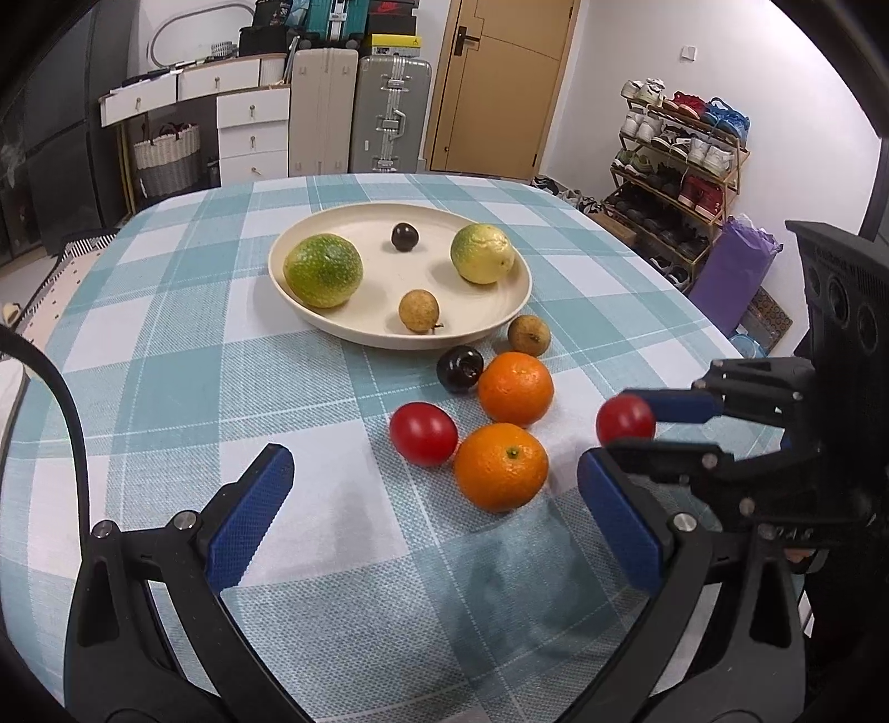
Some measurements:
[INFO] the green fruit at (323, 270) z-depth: 227 mm
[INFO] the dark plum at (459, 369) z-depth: 213 mm
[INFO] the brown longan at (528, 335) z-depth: 248 mm
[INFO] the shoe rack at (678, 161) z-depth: 1302 mm
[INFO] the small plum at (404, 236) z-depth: 334 mm
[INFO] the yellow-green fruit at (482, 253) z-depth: 285 mm
